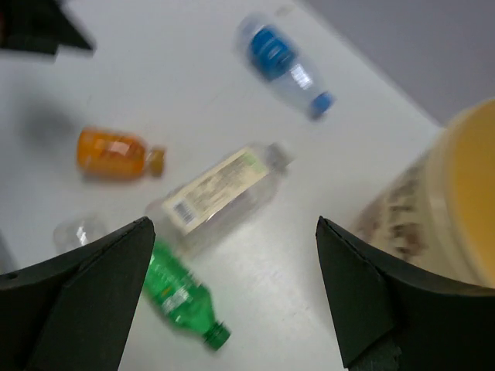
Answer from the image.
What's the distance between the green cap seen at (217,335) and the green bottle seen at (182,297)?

2.5 in.

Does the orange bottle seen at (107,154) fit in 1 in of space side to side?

No.

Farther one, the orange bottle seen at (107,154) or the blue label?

The blue label.

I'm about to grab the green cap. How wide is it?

1.1 in.

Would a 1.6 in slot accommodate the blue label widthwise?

No.

